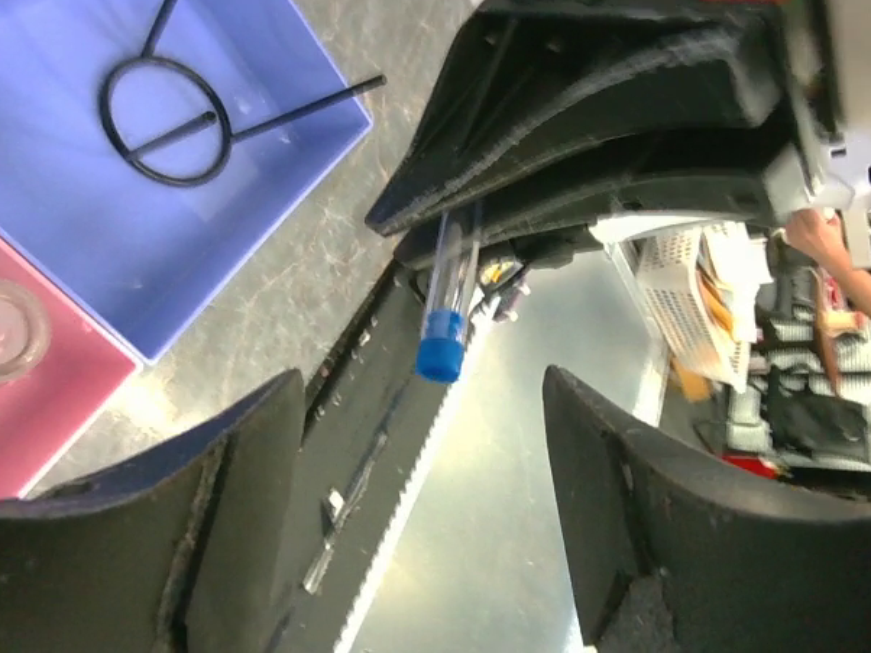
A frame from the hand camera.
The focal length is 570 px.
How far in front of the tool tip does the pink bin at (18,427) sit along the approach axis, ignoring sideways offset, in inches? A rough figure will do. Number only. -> 2
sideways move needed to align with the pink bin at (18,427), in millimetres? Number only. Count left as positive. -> 202
